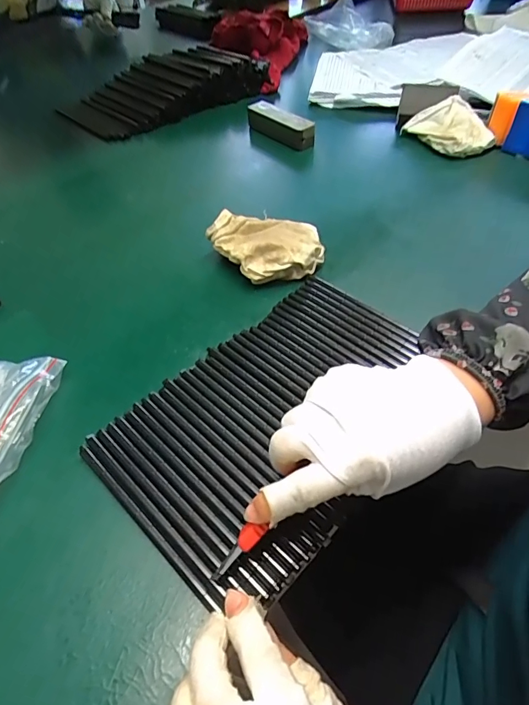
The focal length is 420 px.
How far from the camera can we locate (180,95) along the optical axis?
699 mm

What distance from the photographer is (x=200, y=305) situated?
1.370ft

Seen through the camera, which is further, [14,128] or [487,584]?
[14,128]

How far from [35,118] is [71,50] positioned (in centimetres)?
31.9

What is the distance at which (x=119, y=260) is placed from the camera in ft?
1.572

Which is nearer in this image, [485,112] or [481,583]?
[481,583]

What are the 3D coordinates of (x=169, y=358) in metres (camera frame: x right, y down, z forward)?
(-0.085, 0.006, 0.381)

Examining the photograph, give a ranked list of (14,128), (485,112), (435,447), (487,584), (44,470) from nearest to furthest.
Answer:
(435,447), (44,470), (487,584), (485,112), (14,128)

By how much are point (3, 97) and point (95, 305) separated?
0.880 m

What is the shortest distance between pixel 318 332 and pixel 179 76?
0.608m

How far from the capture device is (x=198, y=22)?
104.9 centimetres

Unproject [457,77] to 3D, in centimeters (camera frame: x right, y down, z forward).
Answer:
(31.7, -45.3, 69.8)

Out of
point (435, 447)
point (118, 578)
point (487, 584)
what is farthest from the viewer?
point (487, 584)

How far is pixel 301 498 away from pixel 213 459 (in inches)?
3.74

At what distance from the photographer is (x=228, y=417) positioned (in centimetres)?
32.8

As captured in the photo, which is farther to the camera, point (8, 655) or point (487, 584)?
point (487, 584)

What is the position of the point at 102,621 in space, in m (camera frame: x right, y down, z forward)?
(-0.097, 0.160, 0.253)

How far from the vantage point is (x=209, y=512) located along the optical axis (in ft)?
0.924

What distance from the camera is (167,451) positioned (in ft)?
1.026

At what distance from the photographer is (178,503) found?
28.8cm

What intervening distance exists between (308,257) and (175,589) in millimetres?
303

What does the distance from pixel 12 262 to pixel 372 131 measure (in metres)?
0.545

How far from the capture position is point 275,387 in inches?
13.50
